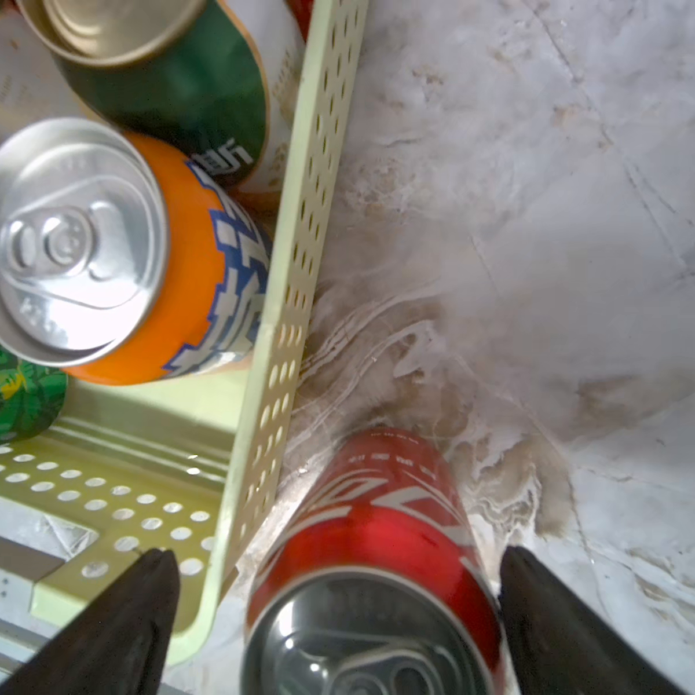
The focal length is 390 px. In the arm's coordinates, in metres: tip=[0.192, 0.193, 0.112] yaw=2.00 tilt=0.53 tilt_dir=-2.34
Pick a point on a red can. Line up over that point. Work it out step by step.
Red can: at (371, 614)
Spot straight below the gripper: (340, 568)
Error right in the image ≈ 0.009 m
Error up in the image ≈ -0.001 m
Image right, in the arm's axes = (cos(yaw), sin(yaw)) = (cos(2.00), sin(2.00)) = (-0.416, 0.909)
Image up, in the arm's axes = (-sin(yaw), cos(yaw)) = (-0.909, -0.416)
Move = error right × image right + error up × image up = 0.009 × (-0.416, 0.909) + (-0.001) × (-0.909, -0.416) = (-0.003, 0.009) m
Goal = tip + move = (0.192, 0.193) + (-0.003, 0.009) = (0.189, 0.202) m
Distance to move = √((-0.003)² + 0.009²) = 0.009 m
Lined up already (within 0.02 m)? 0.009 < 0.02, so yes
